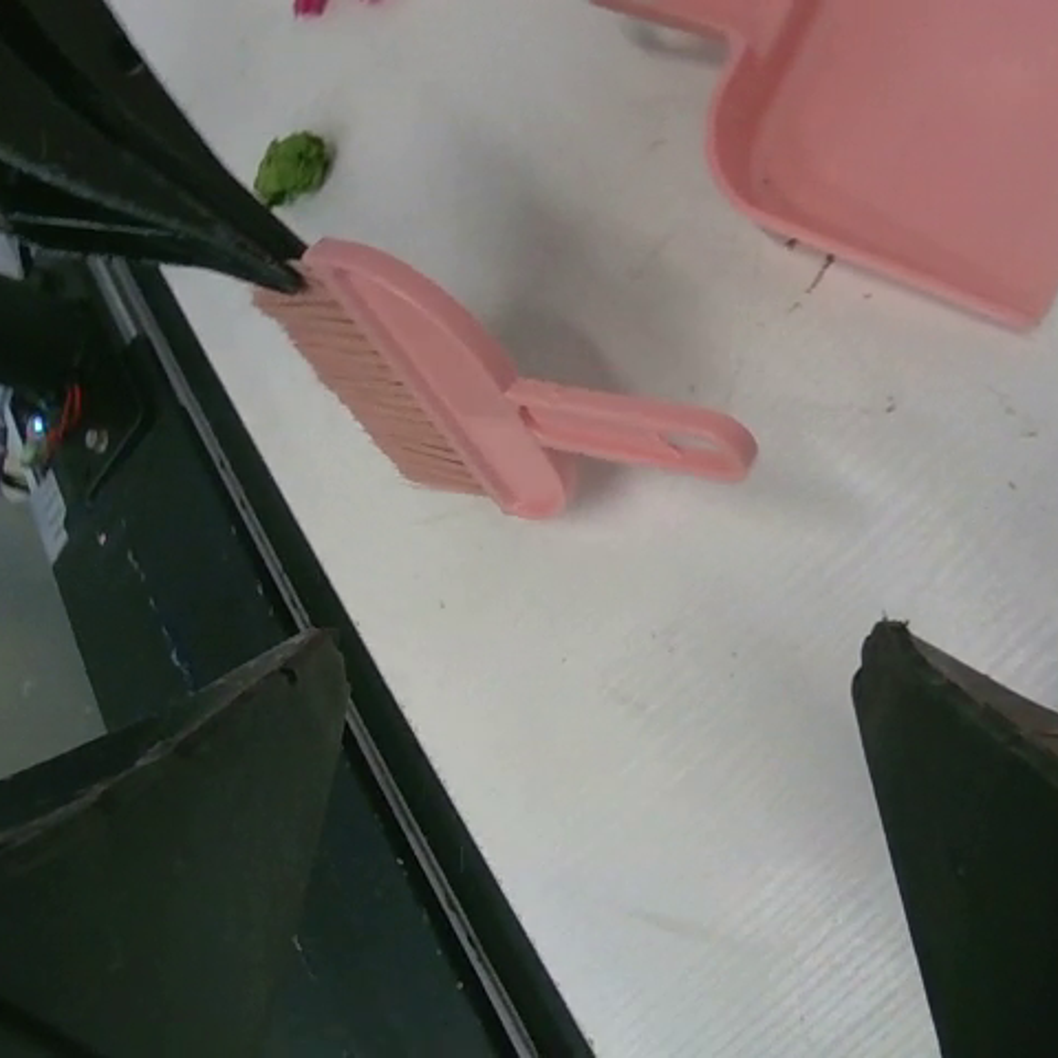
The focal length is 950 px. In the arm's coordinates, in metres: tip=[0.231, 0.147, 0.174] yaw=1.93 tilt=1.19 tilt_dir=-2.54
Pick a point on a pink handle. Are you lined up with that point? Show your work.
Pink handle: at (655, 441)
Where the gripper would land if lowered straight down: (885, 705)
Error right in the picture ≈ -0.042 m
Error up in the picture ≈ 0.071 m
Picture right, in the arm's axes = (cos(yaw), sin(yaw)) = (cos(1.93), sin(1.93)) = (-0.352, 0.936)
Picture up, in the arm's axes = (-sin(yaw), cos(yaw)) = (-0.936, -0.352)
Move = error right · picture right + error up · picture up = -0.042 · (-0.352, 0.936) + 0.071 · (-0.936, -0.352) = (-0.052, -0.064) m
Goal = tip + move = (0.231, 0.147) + (-0.052, -0.064) = (0.179, 0.083) m
Distance to move = √((-0.052)² + (-0.064)²) = 0.082 m
Lined up (within 0.02 m)? 0.082 ≥ 0.02, so no
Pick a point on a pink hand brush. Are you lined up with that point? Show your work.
Pink hand brush: at (472, 424)
Where the gripper would land if lowered straight down: (885, 705)
Error right in the picture ≈ -0.110 m
Error up in the picture ≈ 0.091 m
Picture right, in the arm's axes = (cos(yaw), sin(yaw)) = (cos(1.93), sin(1.93)) = (-0.352, 0.936)
Picture up, in the arm's axes = (-sin(yaw), cos(yaw)) = (-0.936, -0.352)
Move = error right · picture right + error up · picture up = -0.110 · (-0.352, 0.936) + 0.091 · (-0.936, -0.352) = (-0.046, -0.135) m
Goal = tip + move = (0.231, 0.147) + (-0.046, -0.135) = (0.185, 0.012) m
Distance to move = √((-0.046)² + (-0.135)²) = 0.143 m
Lined up (within 0.02 m)? 0.143 ≥ 0.02, so no
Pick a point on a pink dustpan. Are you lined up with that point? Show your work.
Pink dustpan: at (926, 122)
Where the gripper would land if lowered straight down: (885, 705)
Error right in the picture ≈ 0.029 m
Error up in the picture ≈ 0.188 m
Picture right, in the arm's axes = (cos(yaw), sin(yaw)) = (cos(1.93), sin(1.93)) = (-0.352, 0.936)
Picture up, in the arm's axes = (-sin(yaw), cos(yaw)) = (-0.936, -0.352)
Move = error right · picture right + error up · picture up = 0.029 · (-0.352, 0.936) + 0.188 · (-0.936, -0.352) = (-0.186, -0.039) m
Goal = tip + move = (0.231, 0.147) + (-0.186, -0.039) = (0.045, 0.108) m
Distance to move = √((-0.186)² + (-0.039)²) = 0.190 m
Lined up (within 0.02 m)? 0.190 ≥ 0.02, so no
